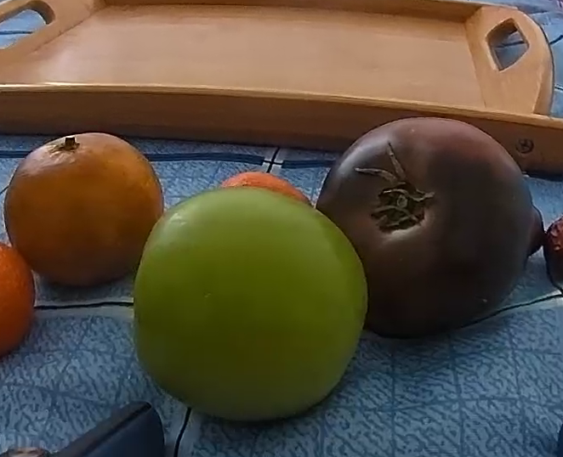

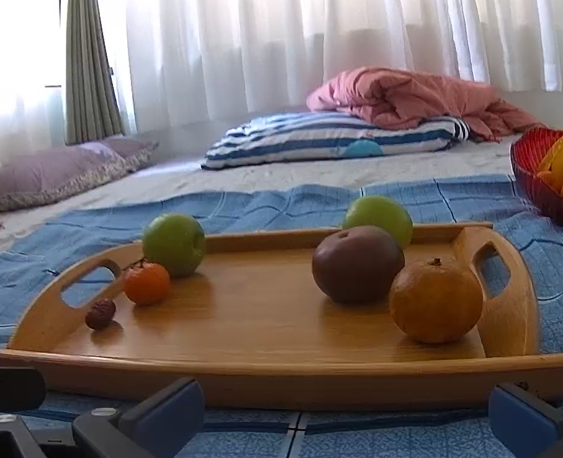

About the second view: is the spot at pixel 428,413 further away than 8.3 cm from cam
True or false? True
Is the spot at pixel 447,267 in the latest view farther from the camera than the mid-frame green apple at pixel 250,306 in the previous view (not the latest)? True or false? True
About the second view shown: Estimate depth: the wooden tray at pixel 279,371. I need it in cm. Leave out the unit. 21.5
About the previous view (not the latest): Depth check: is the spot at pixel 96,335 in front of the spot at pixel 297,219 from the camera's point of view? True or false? False
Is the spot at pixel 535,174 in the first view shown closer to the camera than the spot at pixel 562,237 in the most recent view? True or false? True
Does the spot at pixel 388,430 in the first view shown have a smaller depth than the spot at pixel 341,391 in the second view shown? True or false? True
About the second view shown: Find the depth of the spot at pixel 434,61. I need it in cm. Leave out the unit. 156.7
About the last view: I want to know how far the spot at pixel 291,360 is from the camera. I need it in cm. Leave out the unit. 25.9
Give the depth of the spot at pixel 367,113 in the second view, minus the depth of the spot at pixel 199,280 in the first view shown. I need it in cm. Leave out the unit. 103.1
